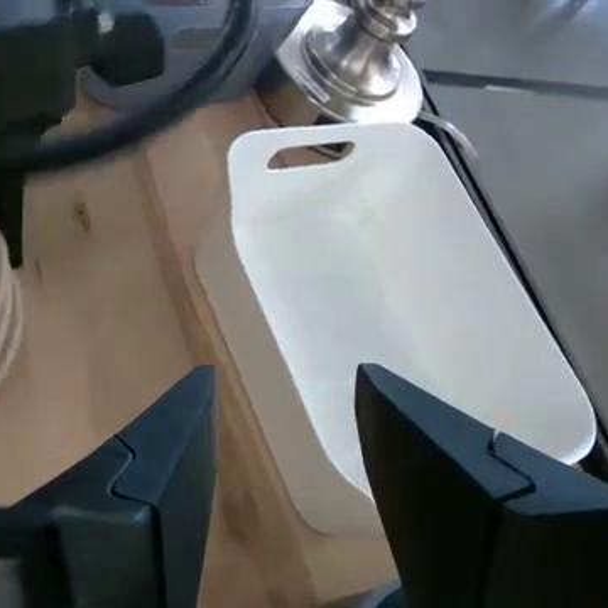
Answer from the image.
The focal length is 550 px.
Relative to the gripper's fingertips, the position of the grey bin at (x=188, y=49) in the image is higher.
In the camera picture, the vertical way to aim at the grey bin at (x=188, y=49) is up.
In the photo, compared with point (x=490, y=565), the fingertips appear higher.
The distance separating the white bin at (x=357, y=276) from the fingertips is 0.25m.
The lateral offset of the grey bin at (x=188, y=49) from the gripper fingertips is 0.04m left.
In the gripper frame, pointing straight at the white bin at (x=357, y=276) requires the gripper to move down.
